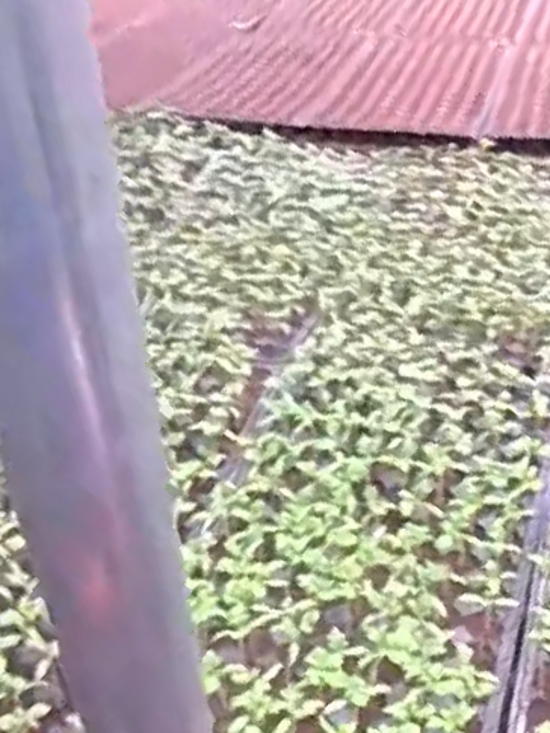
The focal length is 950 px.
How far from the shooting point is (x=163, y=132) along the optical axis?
157.8cm

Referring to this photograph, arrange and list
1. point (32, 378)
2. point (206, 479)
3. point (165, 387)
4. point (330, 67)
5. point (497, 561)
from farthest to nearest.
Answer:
point (330, 67) > point (165, 387) > point (206, 479) > point (497, 561) > point (32, 378)

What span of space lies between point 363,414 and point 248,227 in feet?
1.646

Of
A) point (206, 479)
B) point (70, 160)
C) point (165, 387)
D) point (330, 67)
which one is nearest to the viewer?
point (70, 160)

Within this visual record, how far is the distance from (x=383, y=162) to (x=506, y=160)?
18.8 cm

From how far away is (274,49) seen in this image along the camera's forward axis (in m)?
2.116

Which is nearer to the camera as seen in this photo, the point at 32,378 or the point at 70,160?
the point at 70,160

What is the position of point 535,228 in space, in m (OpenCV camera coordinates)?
(0.351, -0.180, 1.292)

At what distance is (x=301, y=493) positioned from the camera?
84.9 centimetres

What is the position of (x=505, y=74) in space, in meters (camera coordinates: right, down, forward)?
(0.440, -0.540, 1.871)

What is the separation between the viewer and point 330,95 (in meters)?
1.890

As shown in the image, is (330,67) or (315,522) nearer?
(315,522)

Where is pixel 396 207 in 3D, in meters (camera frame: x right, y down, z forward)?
(0.173, -0.216, 1.371)

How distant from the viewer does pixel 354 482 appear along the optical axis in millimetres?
841

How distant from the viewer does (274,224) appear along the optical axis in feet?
4.479

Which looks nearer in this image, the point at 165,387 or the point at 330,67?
the point at 165,387

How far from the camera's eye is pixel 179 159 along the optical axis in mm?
1556

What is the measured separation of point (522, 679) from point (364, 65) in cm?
155.0

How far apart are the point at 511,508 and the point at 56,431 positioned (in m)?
0.545

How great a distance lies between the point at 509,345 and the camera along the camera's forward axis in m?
1.046

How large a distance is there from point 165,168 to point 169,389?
0.638 meters

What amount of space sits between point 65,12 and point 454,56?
6.025 feet

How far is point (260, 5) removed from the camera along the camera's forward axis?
2.333 metres
